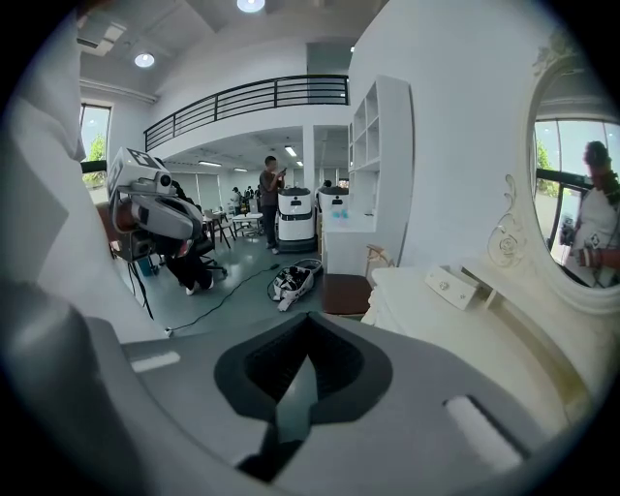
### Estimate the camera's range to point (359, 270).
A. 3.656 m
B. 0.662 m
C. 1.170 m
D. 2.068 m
C.

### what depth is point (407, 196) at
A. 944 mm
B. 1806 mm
A.

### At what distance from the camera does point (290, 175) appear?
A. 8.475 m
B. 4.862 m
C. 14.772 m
B.

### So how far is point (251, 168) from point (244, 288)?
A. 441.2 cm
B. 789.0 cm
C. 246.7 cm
A.

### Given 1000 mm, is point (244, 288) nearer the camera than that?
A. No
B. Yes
A.

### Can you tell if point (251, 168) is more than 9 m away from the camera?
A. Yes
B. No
B.

